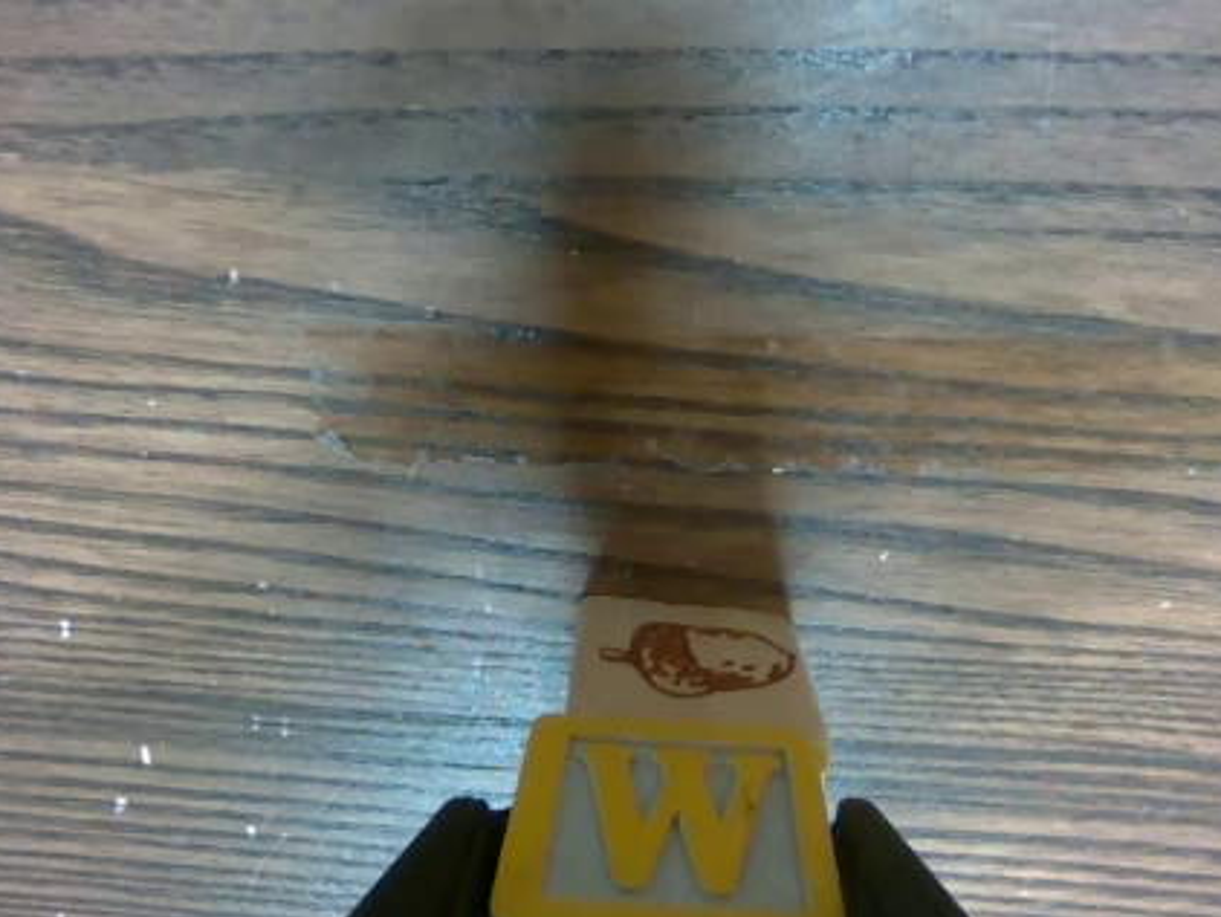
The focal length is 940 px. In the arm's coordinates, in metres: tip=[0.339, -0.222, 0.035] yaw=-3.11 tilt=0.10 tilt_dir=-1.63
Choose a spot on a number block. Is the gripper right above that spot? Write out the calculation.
Number block: at (669, 915)
Spot straight below the gripper: (626, 855)
Offset right in the image ≈ 0.004 m
Offset up in the image ≈ 0.006 m, after correcting for the viewing angle (in raw pixels, the point is below the landing spot)
Image right, in the arm's axes = (cos(yaw), sin(yaw)) = (cos(-3.11), sin(-3.11)) = (-1.000, -0.032)
Image up, in the arm's axes = (-sin(yaw), cos(yaw)) = (0.032, -1.000)
Move = offset right × image right + offset up × image up = 0.004 × (-1.000, -0.032) + 0.006 × (0.032, -1.000) = (-0.004, -0.006) m
Goal = tip + move = (0.339, -0.222) + (-0.004, -0.006) = (0.335, -0.228) m
Distance to move = √((-0.004)² + (-0.006)²) = 0.007 m
Lined up (within 0.02 m)? 0.007 < 0.02, so yes
